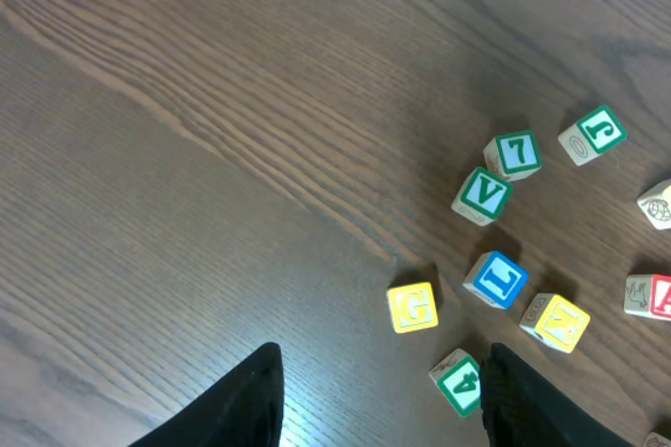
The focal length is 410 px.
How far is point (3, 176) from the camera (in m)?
0.309
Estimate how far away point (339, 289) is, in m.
0.305
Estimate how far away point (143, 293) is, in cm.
30.0
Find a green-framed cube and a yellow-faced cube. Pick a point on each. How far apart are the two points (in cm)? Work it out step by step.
Green-framed cube: pixel (513, 159), depth ≈ 29.3 cm
Yellow-faced cube: pixel (410, 298), depth ≈ 27.6 cm
Offset in the image plane ≈ 12.4 cm
Depth offset = 29.3 - 27.6 = 1.7 cm
Straight-line distance = √(offset in the image plane² + depth offset²) = √(12.4² + 1.7²) = 12.5 cm
